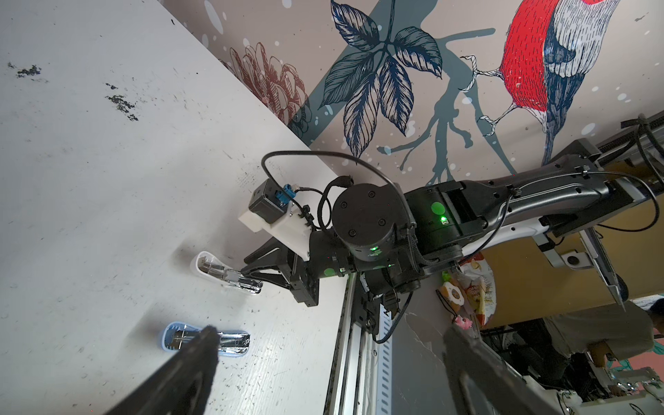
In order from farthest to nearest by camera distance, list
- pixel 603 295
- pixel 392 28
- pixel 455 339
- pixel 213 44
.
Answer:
pixel 603 295 > pixel 213 44 > pixel 392 28 > pixel 455 339

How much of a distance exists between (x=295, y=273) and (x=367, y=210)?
11.0 cm

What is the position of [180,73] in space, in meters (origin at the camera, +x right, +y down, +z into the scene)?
(-0.300, -0.240, 0.465)

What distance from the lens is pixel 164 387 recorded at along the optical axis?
65 millimetres

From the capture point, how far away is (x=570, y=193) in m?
0.273

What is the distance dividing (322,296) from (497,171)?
56.3cm

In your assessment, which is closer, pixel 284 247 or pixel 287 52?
pixel 284 247

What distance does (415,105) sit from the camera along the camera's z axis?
57.3 cm

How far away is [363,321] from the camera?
0.462m

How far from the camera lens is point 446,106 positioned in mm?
557

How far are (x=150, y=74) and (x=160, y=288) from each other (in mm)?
359

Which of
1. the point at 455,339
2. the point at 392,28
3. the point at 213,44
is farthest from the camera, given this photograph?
the point at 213,44

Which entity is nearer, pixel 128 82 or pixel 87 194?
pixel 87 194

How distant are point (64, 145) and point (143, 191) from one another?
9.2 centimetres

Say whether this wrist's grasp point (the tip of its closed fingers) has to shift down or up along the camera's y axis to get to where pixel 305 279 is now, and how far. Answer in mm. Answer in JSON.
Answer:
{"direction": "down", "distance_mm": 34}

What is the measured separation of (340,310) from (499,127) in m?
0.544

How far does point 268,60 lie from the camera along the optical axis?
23.37 inches

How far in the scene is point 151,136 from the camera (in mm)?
365

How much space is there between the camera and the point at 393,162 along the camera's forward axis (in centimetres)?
68.5

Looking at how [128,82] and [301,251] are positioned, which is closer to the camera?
[301,251]

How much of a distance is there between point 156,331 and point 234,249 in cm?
13.2

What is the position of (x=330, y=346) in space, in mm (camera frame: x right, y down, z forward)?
(-1, 230, 398)

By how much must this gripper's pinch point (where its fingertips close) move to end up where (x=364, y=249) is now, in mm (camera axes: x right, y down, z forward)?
(31, -12, 112)

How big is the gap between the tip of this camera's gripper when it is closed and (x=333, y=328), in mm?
363

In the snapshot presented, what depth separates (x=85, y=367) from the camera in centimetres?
21.7

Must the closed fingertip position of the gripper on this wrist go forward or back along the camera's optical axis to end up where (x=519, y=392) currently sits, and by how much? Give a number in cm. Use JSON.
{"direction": "back", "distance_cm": 3.2}

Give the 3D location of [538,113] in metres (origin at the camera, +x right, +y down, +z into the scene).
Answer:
(0.472, -0.188, 0.530)
